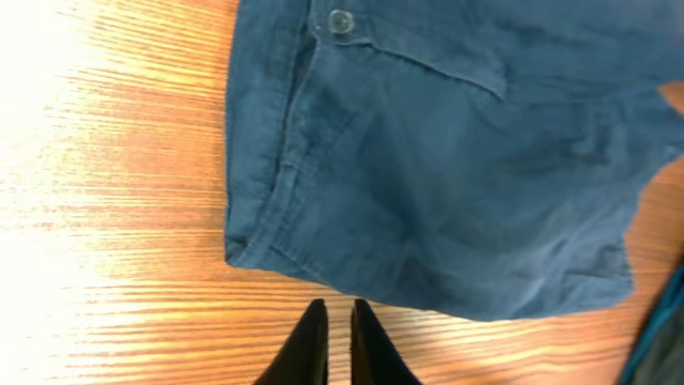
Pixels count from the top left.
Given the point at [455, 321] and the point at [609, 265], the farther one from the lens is the point at [609, 265].
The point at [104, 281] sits 209 mm from the camera.
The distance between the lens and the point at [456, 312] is 308 mm.
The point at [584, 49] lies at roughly 275 mm from the camera.
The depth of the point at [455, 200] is 275 mm.
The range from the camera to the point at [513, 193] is 297 mm.
